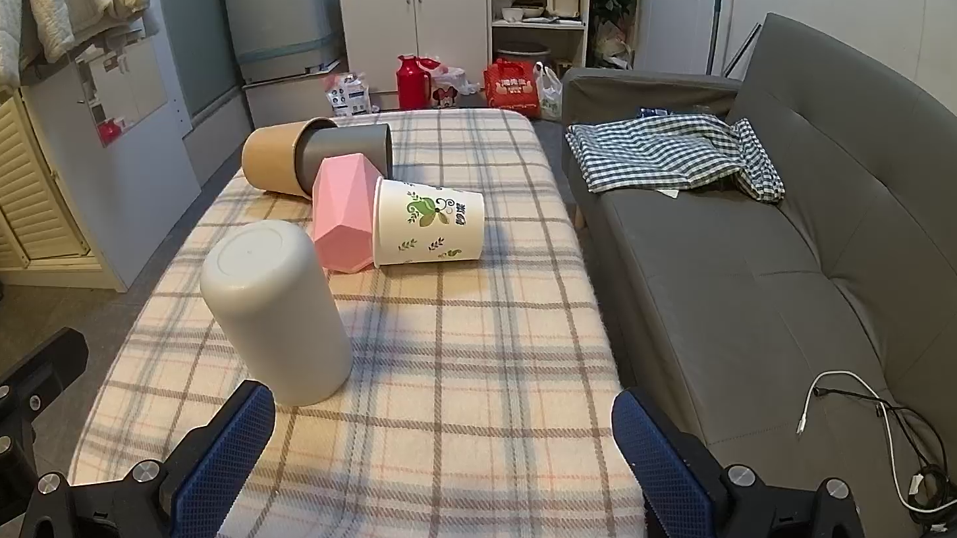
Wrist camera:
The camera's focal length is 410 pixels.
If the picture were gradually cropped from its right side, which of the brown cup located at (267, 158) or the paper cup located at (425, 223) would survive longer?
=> the brown cup
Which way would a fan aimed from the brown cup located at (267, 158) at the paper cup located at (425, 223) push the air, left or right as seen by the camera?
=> right
